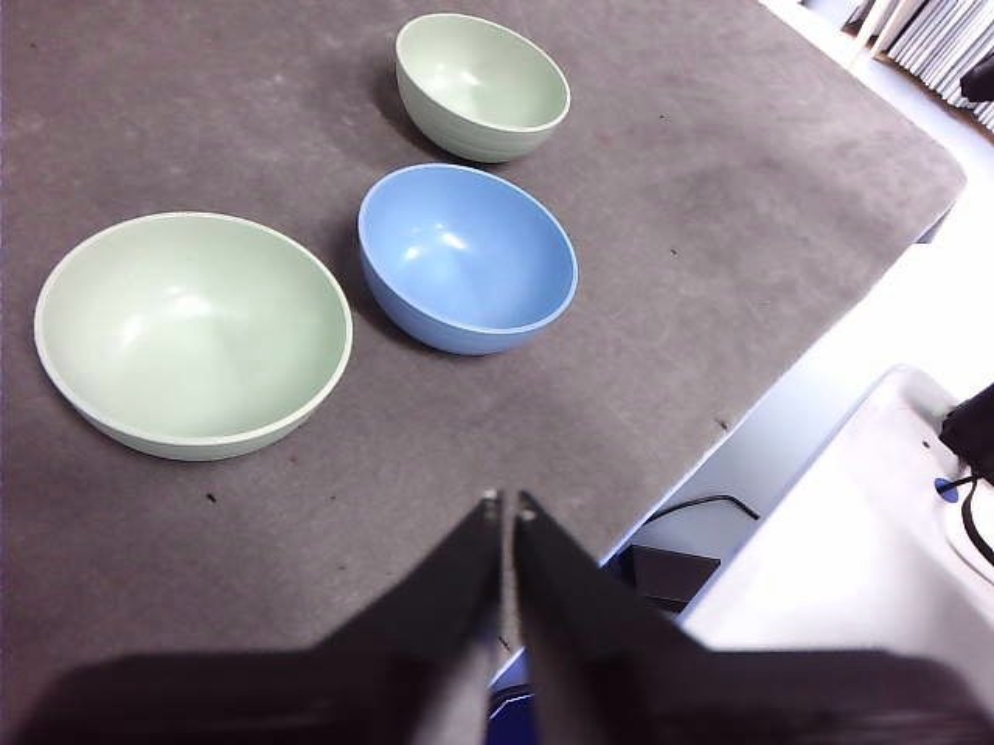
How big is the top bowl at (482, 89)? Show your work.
True size ≈ 13.6 cm
Edge pixels: (398, 35), (549, 136)
Size in the image = √((549 - 398)² + (136 - 35)²) = 182 px
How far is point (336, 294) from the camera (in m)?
0.376
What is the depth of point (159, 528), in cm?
32.9
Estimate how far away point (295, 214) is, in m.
0.464
